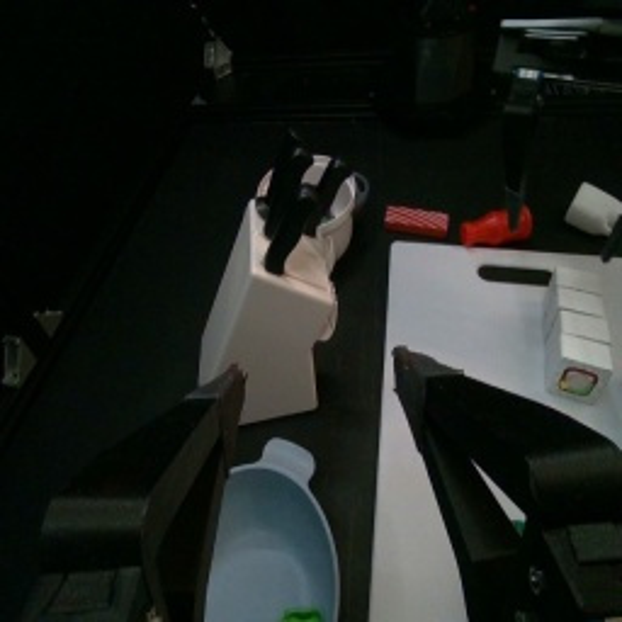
Q: Report the depth value at the pale blue bowl. Use cm.
A: about 28.3 cm
Q: Work out how far the surface at (78,431) is from the camera's viewpoint. Use cm.
A: about 35.7 cm
Q: Is the surface at (472,348) nearer than 30 cm to the camera or not? Write 1 for yes and 0 for no.
A: 0
